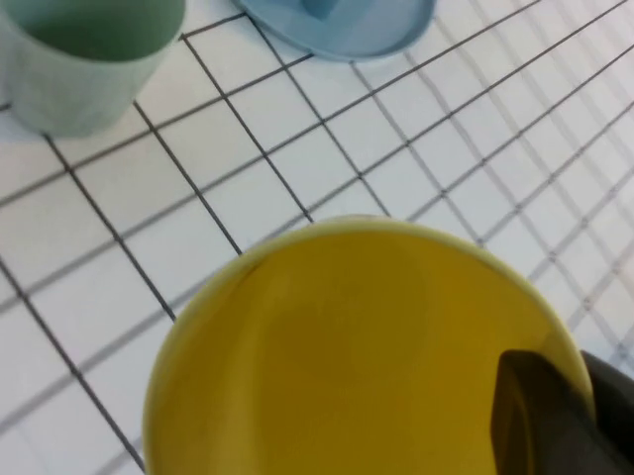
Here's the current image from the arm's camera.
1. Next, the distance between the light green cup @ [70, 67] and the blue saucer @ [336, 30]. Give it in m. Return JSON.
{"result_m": 0.227}
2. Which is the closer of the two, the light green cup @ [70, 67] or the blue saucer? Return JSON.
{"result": "light green cup"}
